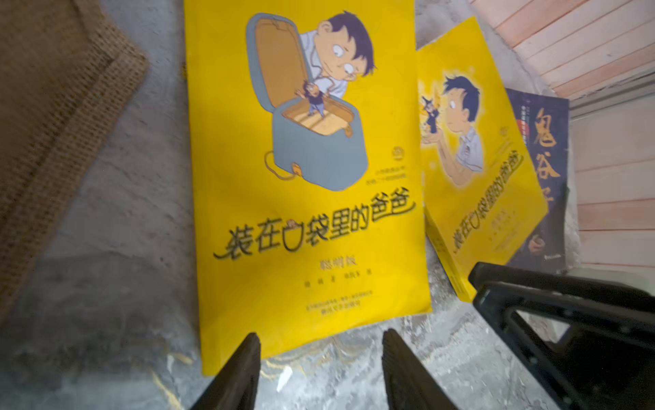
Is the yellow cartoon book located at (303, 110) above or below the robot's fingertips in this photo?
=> The yellow cartoon book located at (303, 110) appears above the robot's fingertips in the photo.
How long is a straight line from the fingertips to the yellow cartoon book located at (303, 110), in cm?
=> Estimated at 11.1 centimeters.
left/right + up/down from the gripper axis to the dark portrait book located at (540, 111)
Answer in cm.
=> It's 27.3 centimeters to the right and 6.1 centimeters up.
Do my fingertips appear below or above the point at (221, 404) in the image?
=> In the image, the fingertips are above the point at (221, 404).
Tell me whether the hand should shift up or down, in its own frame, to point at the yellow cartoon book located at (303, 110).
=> It's up in the gripper's frame.
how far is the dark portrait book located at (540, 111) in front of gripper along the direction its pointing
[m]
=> Roughly 0.244 meters ahead of the tips.
